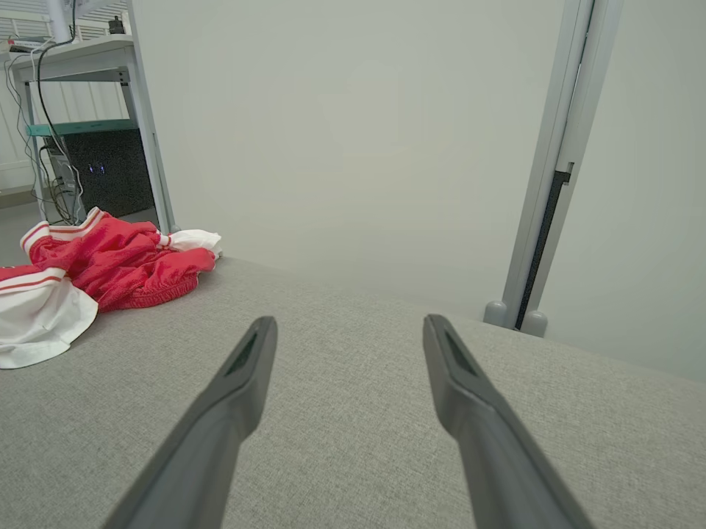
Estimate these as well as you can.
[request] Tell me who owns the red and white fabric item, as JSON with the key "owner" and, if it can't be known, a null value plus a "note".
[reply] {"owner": null, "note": "The photo can't tell who owns it."}
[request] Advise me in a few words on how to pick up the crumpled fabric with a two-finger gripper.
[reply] Pinch a raised fold, lift slowly.
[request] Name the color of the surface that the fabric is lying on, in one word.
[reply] Gray
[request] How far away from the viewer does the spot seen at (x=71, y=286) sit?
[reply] 34.6cm.
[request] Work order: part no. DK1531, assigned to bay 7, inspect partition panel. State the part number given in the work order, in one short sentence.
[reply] The part number is DK1531.
